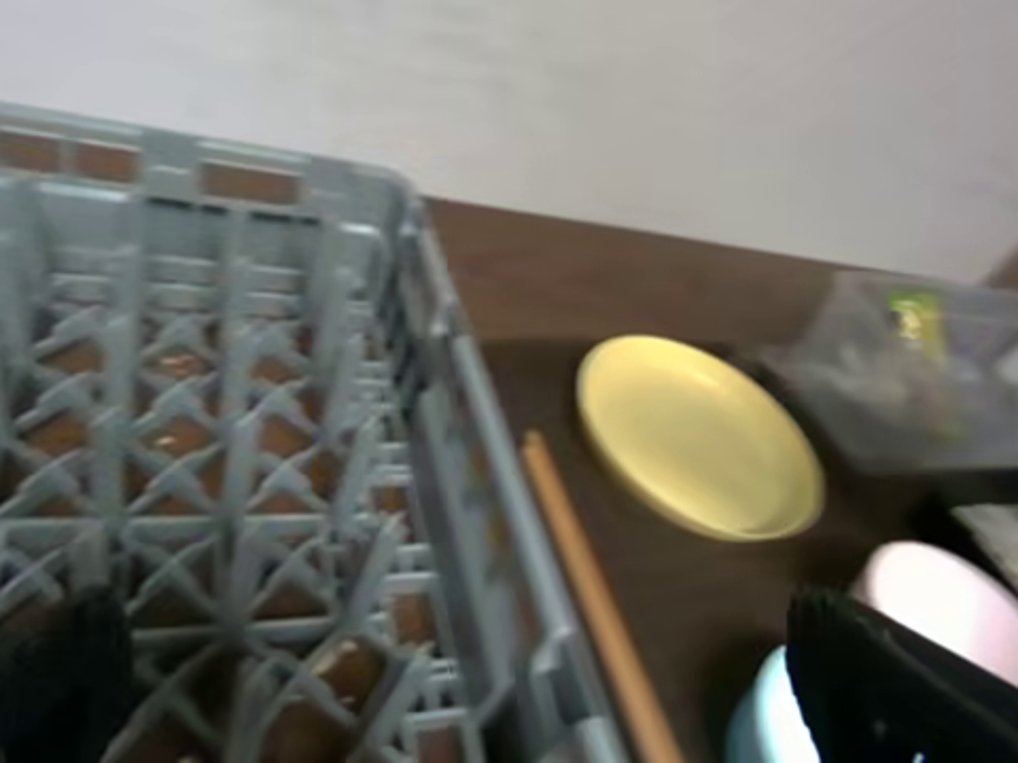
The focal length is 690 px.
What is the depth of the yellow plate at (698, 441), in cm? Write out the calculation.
Actual span: about 19.0 cm
Edge pixels: (586, 357), (810, 525)
Span in pixels = sqrt((810 - 586)^2 + (525 - 357)^2) = 280 px
Distance from the camera = focal length * actual span / span in pixels = 690 * 19.0 / 280 = 46.8 cm
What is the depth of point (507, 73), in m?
0.589
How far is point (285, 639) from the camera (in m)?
0.303
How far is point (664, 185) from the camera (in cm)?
71.6
